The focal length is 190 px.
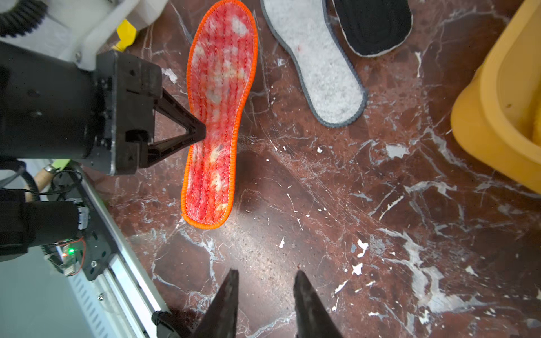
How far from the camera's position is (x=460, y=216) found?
179 mm

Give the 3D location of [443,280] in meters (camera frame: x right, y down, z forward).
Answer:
(0.169, 0.097, 0.178)

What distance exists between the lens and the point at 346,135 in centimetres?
21.8

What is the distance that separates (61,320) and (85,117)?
42.2cm

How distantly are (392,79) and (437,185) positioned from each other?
0.114 meters

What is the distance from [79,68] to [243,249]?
0.707 ft

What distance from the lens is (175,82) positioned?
306mm

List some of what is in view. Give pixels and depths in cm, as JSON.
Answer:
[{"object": "red-orange insole", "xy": [219, 117], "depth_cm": 21.2}]

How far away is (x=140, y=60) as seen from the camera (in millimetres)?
112

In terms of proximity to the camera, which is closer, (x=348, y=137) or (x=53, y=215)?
(x=348, y=137)

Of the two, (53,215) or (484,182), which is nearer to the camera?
(484,182)

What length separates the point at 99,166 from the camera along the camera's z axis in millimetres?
119

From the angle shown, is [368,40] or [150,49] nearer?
[368,40]

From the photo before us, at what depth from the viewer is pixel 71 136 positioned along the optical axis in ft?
0.356

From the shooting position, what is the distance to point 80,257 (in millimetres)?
316

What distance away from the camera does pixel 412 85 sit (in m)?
0.203

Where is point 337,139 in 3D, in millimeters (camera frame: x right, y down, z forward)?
(86, -33, 221)

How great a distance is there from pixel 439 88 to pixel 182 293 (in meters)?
0.383
